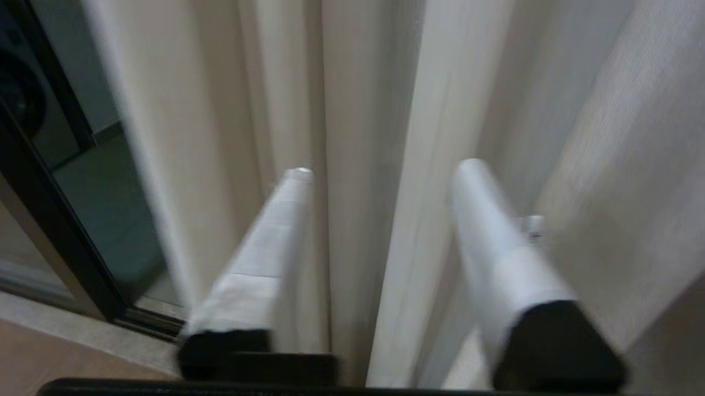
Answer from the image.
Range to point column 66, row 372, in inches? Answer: 41.6 inches
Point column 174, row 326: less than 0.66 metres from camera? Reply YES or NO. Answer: NO
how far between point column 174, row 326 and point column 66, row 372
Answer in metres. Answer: 0.308 metres
